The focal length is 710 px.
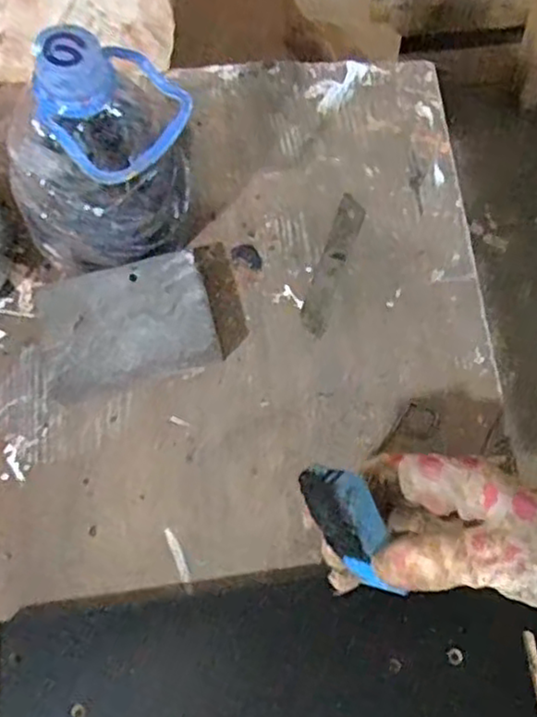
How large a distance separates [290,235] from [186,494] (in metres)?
0.177

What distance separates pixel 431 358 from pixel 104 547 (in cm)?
21.7

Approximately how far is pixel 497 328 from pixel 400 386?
3.432 ft

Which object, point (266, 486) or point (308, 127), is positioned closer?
point (266, 486)

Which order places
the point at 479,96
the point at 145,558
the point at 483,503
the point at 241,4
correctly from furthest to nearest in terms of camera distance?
1. the point at 479,96
2. the point at 241,4
3. the point at 145,558
4. the point at 483,503

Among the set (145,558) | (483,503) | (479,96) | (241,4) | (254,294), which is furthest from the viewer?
(479,96)

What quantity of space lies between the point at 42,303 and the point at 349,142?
224 mm

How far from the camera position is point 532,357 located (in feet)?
4.482

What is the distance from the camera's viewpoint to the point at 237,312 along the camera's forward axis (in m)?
0.447

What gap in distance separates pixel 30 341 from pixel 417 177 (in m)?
0.267

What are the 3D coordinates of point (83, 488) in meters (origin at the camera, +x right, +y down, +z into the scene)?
(-0.105, 0.075, 0.416)

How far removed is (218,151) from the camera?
0.482m

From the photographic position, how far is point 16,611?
39.4 cm

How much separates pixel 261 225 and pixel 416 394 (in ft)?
0.493

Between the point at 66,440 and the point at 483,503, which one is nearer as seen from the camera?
the point at 483,503

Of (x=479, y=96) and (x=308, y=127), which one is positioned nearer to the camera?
(x=308, y=127)

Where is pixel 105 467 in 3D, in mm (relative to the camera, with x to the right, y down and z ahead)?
(-93, 64, 419)

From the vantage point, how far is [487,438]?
405mm

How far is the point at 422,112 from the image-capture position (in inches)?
18.85

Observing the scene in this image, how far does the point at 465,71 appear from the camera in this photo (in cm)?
153.8

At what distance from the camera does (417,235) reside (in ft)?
1.484

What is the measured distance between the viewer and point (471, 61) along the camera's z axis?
1524mm

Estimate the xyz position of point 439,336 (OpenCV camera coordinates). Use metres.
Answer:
(0.105, -0.013, 0.426)
